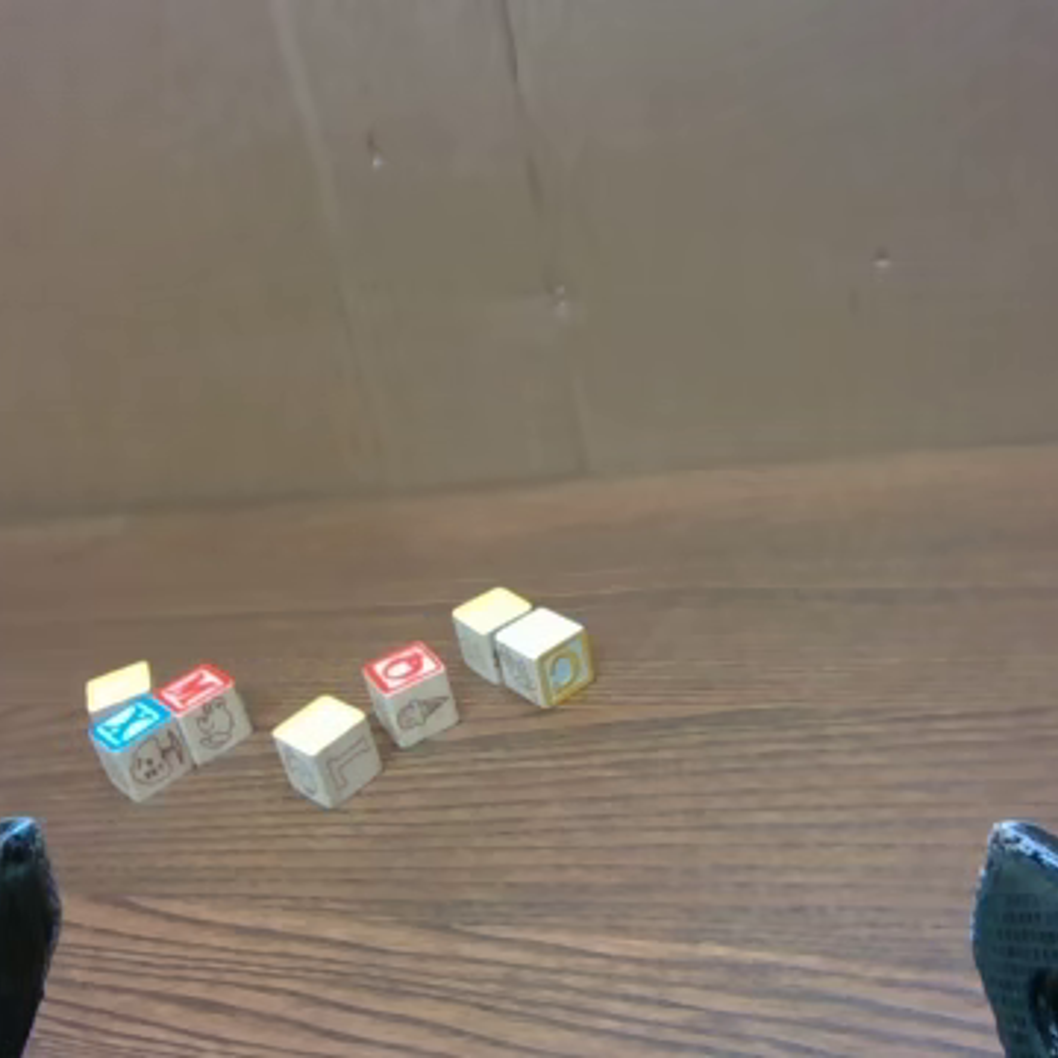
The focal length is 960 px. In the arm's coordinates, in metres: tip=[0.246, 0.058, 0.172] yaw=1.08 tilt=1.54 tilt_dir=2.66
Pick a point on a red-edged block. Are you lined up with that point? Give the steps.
Red-edged block: at (201, 695)
Spot straight below the gripper: below the image
Gap right in the image ≈ -0.179 m
Gap up in the image ≈ 0.290 m
Image right, in the arm's axes = (cos(yaw), sin(yaw)) = (cos(1.08), sin(1.08)) = (0.471, 0.882)
Image up, in the arm's axes = (-sin(yaw), cos(yaw)) = (-0.882, 0.471)
Move = gap right · image right + gap up · image up = -0.179 · (0.471, 0.882) + 0.290 · (-0.882, 0.471) = (-0.340, -0.021) m
New position = tip + move = (0.246, 0.058) + (-0.340, -0.021) = (-0.094, 0.037) m
Length of the move = √((-0.340)² + (-0.021)²) = 0.341 m
Lined up (within 0.02 m)? 0.341 ≥ 0.02, so no
